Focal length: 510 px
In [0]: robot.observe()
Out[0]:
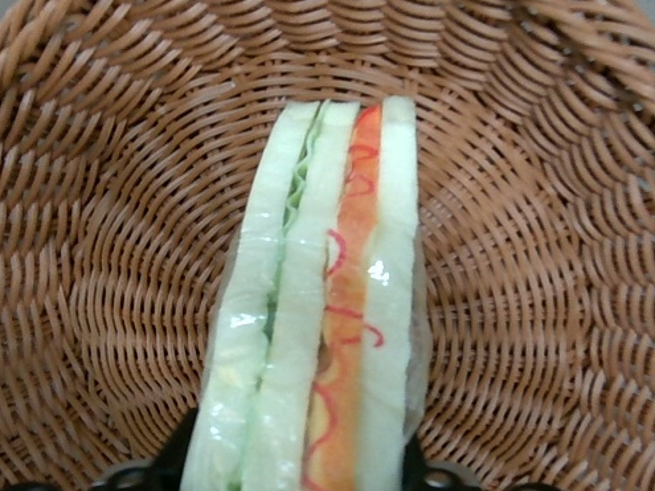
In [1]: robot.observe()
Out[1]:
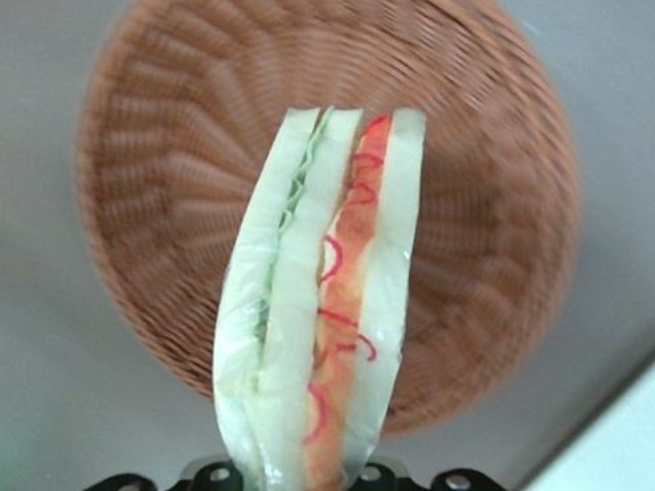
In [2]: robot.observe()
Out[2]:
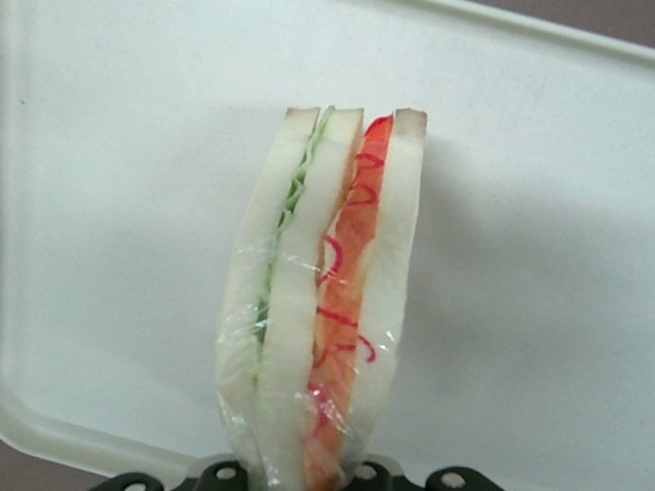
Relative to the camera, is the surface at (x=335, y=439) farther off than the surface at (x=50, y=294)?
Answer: No.
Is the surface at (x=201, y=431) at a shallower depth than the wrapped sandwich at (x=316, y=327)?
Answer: No.
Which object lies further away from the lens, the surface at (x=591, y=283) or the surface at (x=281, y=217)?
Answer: The surface at (x=591, y=283).
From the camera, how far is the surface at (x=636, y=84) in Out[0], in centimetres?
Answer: 14.1 cm.
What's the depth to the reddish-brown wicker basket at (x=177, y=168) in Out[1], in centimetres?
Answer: 34.8 cm.
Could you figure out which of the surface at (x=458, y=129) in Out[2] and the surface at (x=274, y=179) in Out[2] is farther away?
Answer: The surface at (x=458, y=129) in Out[2].
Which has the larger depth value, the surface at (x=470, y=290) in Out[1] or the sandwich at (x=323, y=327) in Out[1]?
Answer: The surface at (x=470, y=290) in Out[1].
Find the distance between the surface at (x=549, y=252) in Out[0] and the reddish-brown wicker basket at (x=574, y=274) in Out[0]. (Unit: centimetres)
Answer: 1.3 cm.
